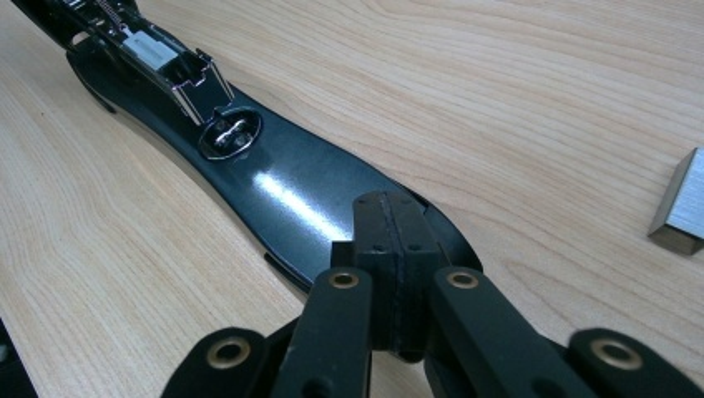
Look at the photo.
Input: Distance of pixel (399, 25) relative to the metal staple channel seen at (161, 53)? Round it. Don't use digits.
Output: Twelve centimetres.
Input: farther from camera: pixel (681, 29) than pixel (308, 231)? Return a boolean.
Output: True
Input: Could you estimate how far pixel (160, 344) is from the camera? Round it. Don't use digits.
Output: Twelve centimetres.
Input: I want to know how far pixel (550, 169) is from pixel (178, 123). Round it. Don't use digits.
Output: Fifteen centimetres.
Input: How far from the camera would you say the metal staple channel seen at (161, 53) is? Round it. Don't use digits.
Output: Thirteen centimetres.
